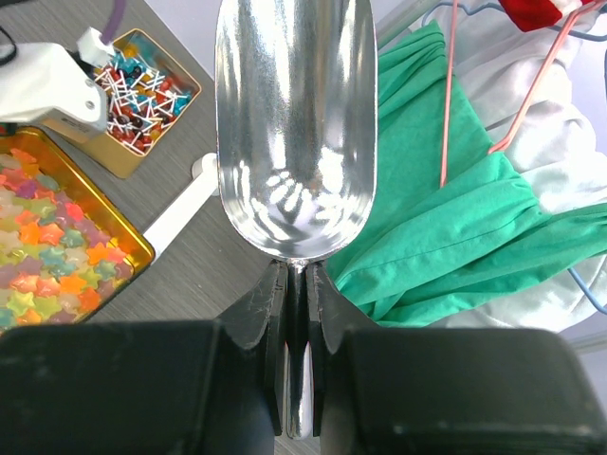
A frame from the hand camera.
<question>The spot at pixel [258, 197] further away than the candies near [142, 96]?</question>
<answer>nope</answer>
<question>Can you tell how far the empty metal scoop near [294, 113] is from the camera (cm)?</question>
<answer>13.7 centimeters.</answer>
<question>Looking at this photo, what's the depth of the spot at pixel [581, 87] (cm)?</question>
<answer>About 36.3 centimeters.</answer>
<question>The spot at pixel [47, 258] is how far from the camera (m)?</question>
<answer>Roughly 0.343 meters from the viewpoint.</answer>
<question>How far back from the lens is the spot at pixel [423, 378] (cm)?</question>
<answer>Close to 3.2 centimeters.</answer>
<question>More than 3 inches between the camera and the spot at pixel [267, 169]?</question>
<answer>yep</answer>
